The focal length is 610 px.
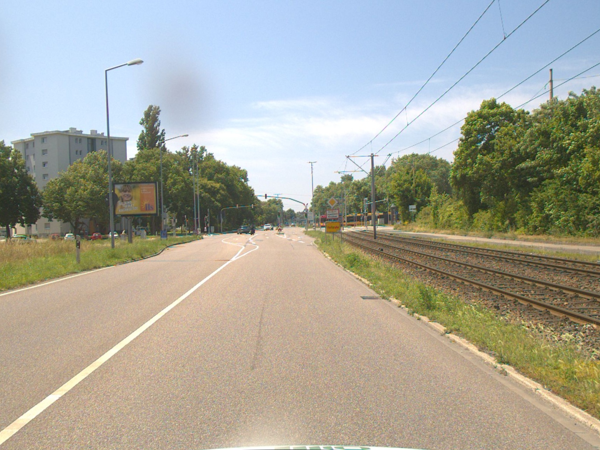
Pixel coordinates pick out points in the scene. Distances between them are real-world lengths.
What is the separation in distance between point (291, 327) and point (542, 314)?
4.31 m

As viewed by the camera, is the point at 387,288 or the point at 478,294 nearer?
the point at 478,294

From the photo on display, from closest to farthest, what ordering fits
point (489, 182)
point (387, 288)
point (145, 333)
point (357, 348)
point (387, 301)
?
point (357, 348) < point (145, 333) < point (387, 301) < point (387, 288) < point (489, 182)

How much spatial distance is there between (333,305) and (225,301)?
2.24 meters

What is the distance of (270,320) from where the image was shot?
10.1 meters

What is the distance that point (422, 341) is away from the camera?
8.22 meters

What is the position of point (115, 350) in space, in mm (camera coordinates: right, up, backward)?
(-2294, -1492, -7497)

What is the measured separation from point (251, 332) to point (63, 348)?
8.55ft

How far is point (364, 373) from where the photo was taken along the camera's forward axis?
21.1ft

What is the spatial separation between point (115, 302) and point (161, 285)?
135 inches

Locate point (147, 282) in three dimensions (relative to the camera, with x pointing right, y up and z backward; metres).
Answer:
(-4.13, -1.50, -16.39)

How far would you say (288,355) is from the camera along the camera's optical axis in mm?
7280

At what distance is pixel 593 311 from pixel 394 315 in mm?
3368

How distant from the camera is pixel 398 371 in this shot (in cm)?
655

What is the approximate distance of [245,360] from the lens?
694cm

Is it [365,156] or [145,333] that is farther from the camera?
[365,156]

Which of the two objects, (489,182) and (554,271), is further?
(489,182)

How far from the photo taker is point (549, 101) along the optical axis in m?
41.7

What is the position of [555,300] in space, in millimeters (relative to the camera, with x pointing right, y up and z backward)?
(5012, -1422, -11979)

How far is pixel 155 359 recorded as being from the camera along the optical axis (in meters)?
7.02

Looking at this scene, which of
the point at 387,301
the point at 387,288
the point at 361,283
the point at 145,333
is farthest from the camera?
the point at 361,283

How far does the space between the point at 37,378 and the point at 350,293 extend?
343 inches

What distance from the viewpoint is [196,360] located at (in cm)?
699
